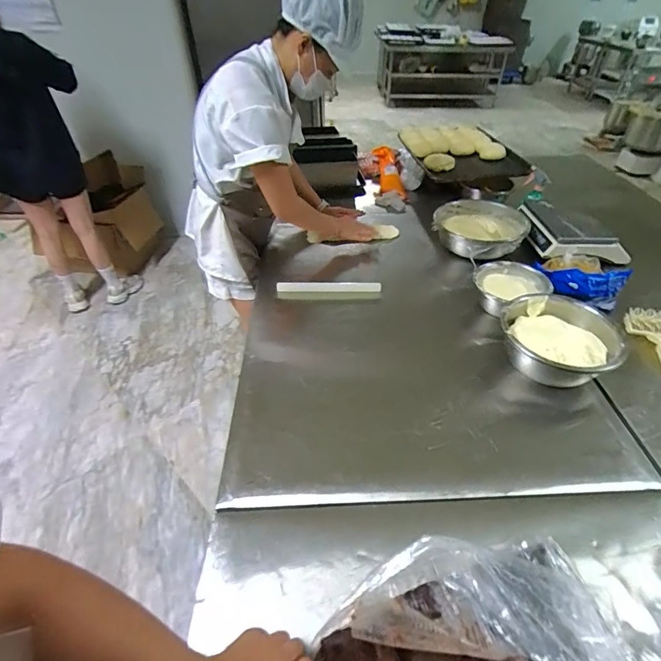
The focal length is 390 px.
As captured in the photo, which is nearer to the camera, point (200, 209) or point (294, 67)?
point (294, 67)

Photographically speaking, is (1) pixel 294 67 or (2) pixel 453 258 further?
(2) pixel 453 258

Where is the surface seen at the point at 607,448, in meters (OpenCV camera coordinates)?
(0.543, 0.230, 0.750)

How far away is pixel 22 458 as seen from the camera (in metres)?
1.61

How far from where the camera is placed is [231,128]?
38.81 inches

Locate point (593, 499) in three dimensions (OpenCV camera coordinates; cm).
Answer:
(46.8, 29.9, 68.1)

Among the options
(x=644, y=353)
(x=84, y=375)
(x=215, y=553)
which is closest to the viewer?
(x=215, y=553)

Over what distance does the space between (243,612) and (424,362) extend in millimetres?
584

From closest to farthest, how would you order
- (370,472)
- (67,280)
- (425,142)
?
1. (370,472)
2. (425,142)
3. (67,280)

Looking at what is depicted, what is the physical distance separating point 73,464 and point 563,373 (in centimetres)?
176.8

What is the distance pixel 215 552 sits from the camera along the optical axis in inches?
24.32

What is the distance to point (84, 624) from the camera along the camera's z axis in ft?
1.21

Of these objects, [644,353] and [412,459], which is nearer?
[412,459]

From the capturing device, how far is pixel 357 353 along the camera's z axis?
0.96 metres

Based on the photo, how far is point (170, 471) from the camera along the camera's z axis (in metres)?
1.56

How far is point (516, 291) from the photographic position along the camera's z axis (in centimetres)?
107.5

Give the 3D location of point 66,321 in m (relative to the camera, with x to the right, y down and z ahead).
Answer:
(-1.528, -0.054, 2.282)

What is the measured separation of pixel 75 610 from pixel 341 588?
0.36 meters

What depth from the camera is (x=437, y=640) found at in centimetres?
47.2

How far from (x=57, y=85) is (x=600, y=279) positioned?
2331 mm

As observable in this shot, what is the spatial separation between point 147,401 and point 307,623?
5.170 feet

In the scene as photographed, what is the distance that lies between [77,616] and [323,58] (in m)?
1.23

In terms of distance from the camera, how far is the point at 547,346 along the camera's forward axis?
0.88 metres
